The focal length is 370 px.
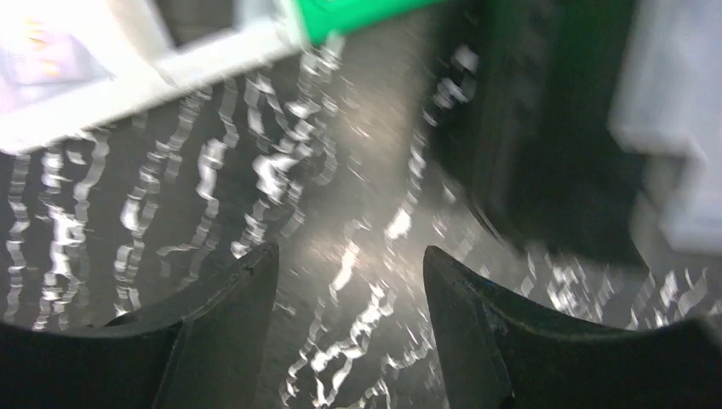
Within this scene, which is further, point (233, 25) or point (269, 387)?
point (269, 387)

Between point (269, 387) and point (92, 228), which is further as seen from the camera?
point (269, 387)

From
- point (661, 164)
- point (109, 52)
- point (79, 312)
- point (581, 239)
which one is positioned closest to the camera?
point (661, 164)

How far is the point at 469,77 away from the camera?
1.052 feet

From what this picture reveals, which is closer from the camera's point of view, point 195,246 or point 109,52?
point 109,52

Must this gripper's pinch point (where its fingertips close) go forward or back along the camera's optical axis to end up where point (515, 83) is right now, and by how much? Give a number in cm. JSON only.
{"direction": "forward", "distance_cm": 5.6}

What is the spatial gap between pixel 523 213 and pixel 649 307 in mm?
302

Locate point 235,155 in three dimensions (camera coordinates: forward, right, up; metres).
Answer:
(0.320, -0.103, 0.046)

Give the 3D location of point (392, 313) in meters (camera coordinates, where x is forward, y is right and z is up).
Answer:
(0.366, 0.038, -0.105)

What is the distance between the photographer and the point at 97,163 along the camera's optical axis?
312 millimetres

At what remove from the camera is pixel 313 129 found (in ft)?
1.050

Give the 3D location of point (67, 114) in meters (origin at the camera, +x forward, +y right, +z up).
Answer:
(0.266, -0.209, 0.068)

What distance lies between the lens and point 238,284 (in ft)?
0.327

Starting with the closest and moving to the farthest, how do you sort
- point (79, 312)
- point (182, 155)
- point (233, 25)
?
point (233, 25) → point (182, 155) → point (79, 312)

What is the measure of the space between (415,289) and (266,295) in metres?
0.251

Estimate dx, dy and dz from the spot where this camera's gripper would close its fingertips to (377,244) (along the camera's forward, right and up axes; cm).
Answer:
(19.8, 2.4, -1.6)

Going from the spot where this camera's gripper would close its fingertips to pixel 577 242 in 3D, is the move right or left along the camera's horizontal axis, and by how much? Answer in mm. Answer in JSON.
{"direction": "right", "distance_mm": 108}

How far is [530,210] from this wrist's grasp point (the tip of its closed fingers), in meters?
0.112

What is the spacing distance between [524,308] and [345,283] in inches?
11.05

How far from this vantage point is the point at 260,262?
0.122 meters

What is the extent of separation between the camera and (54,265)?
32.9cm

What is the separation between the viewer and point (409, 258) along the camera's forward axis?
0.354 m

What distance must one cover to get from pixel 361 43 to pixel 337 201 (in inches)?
5.39

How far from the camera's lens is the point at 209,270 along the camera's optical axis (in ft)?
1.119

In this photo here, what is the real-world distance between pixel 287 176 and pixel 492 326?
10.69 inches

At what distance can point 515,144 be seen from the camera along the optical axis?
0.208 meters

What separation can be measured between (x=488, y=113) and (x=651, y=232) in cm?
11.4
